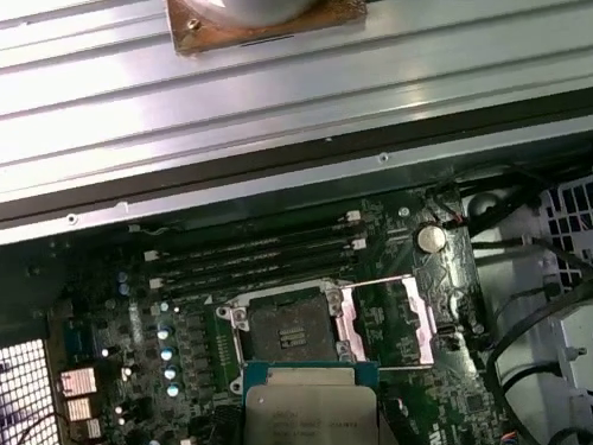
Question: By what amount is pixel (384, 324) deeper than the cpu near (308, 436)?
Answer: 19.9 centimetres.

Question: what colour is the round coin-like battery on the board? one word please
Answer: silver

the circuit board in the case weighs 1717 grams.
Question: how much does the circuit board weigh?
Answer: 1717 grams

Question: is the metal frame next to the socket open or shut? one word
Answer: open

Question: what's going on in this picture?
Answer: a square metal-topped chip is seen close to the camera above a circuit board inside a metal case, with a chip socket, long slots and some black cables around.

